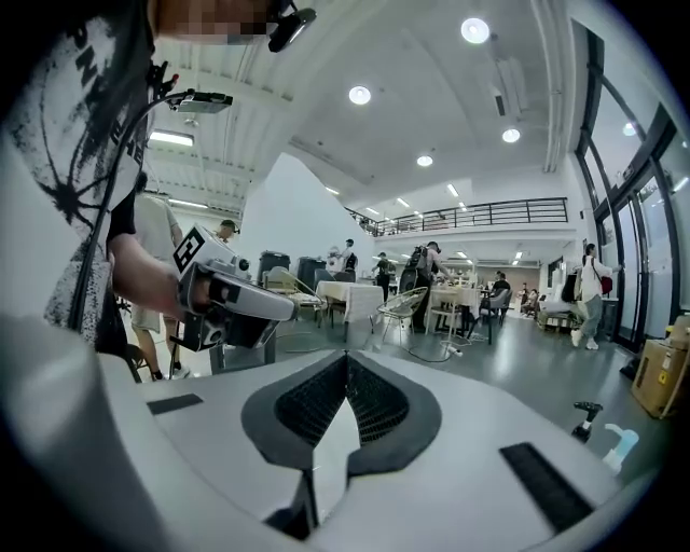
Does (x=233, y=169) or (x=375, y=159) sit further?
(x=375, y=159)

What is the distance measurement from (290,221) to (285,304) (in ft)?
11.802

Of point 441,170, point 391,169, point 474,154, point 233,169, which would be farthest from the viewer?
point 391,169

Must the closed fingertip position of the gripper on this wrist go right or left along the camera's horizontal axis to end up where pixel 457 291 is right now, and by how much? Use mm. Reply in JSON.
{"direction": "right", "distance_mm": 1534}

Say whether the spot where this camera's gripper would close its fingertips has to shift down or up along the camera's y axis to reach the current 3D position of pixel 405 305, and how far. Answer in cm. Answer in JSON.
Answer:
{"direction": "down", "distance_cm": 25.1}

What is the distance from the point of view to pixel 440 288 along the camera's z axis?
6.917 ft

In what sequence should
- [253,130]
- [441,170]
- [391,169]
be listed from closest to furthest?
[253,130], [441,170], [391,169]

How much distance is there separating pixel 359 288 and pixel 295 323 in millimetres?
1078

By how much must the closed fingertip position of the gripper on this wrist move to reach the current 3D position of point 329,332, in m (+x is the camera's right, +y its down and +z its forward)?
(-0.196, 0.740, 1.919)

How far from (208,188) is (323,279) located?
398.0 centimetres

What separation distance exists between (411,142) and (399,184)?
2415mm

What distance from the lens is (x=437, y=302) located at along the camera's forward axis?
7.485 ft

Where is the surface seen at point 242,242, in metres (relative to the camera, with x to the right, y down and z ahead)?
(-1.763, -0.495, 2.515)

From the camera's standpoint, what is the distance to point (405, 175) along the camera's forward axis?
6.276 metres

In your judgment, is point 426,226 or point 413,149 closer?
point 413,149

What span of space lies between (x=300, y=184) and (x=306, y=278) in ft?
7.386

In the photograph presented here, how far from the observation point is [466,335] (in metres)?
2.009

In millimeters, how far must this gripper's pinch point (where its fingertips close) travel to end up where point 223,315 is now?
138

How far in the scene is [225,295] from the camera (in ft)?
0.449

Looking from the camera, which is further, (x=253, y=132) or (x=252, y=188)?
(x=252, y=188)

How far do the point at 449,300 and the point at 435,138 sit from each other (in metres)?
5.182

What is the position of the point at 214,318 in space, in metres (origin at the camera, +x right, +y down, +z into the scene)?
(-0.148, 0.054, 0.152)

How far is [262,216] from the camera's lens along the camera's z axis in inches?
111.09

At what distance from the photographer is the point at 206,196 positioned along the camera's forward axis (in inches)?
133.53

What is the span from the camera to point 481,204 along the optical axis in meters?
4.399

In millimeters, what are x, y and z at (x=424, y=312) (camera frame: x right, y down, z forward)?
(1220, 636, 2344)

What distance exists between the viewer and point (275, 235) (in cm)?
310.2
